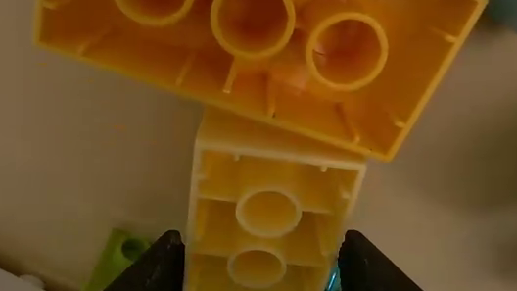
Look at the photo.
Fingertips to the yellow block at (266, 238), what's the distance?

0.6 inches

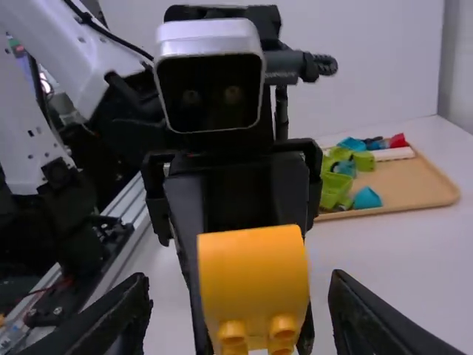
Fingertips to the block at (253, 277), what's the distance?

0.6 inches

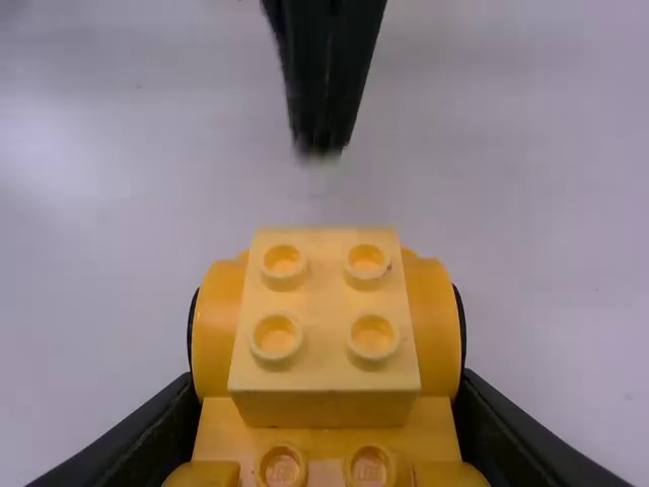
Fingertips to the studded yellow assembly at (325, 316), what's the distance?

1.3 inches

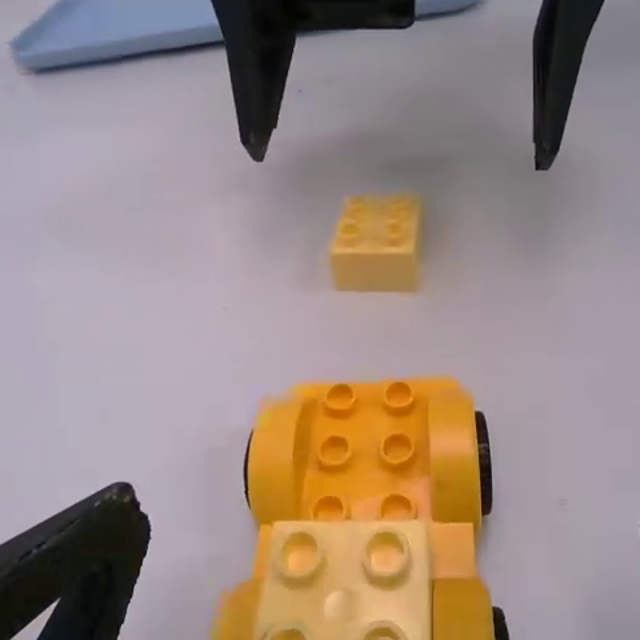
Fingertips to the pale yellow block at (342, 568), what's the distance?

0.7 inches

